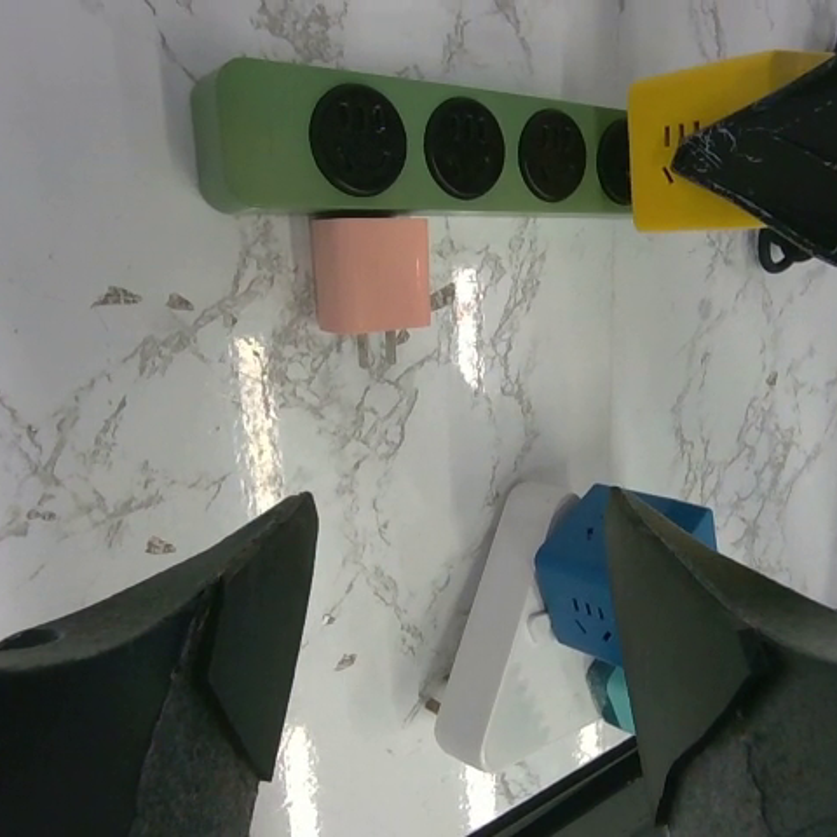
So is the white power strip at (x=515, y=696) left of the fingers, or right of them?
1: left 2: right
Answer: 2
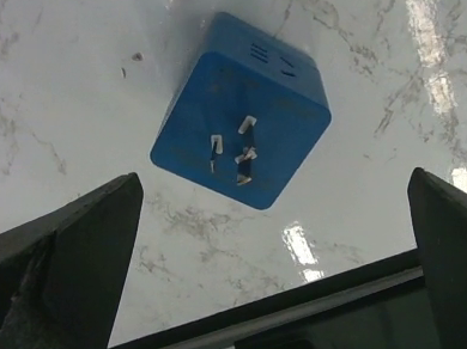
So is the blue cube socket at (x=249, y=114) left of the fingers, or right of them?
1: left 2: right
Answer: 1
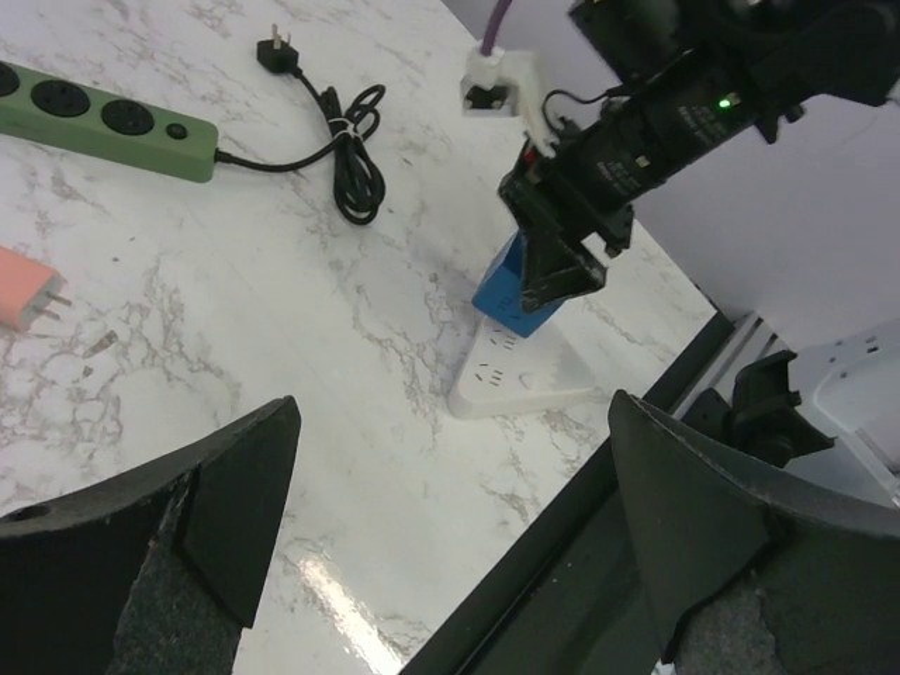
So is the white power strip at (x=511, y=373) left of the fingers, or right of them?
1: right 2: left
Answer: 1
